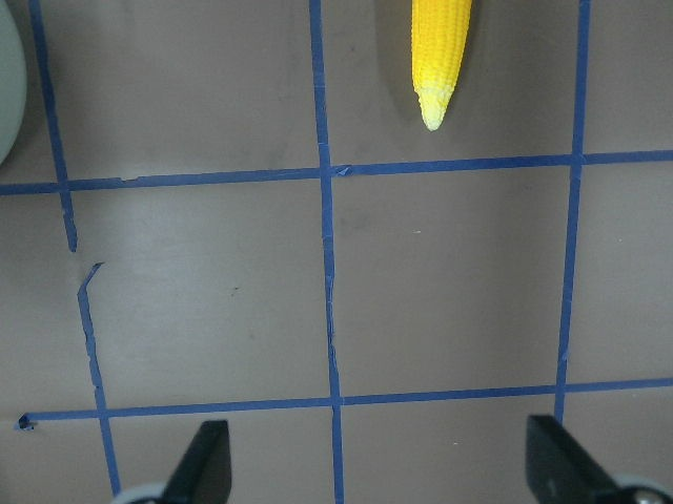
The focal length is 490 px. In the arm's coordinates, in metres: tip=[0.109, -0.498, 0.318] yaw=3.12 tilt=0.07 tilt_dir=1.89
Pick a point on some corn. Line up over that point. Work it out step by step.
Corn: pixel (440, 21)
Where the gripper would land: (345, 257)
Offset right in the image: about 0.078 m
Offset up in the image: about 0.200 m
Image right, in the arm's axes = (cos(yaw), sin(yaw)) = (cos(3.12), sin(3.12)) = (-1.000, 0.022)
Image up, in the arm's axes = (-sin(yaw), cos(yaw)) = (-0.022, -1.000)
Move = offset right * image right + offset up * image up = 0.078 * (-1.000, 0.022) + 0.200 * (-0.022, -1.000) = (-0.082, -0.198) m
Goal = tip + move = (0.109, -0.498) + (-0.082, -0.198) = (0.027, -0.696) m
Distance to move = sqrt((-0.082)^2 + (-0.198)^2) = 0.214 m
Lined up before the move (within 0.02 m)? 0.214 >= 0.02, so no
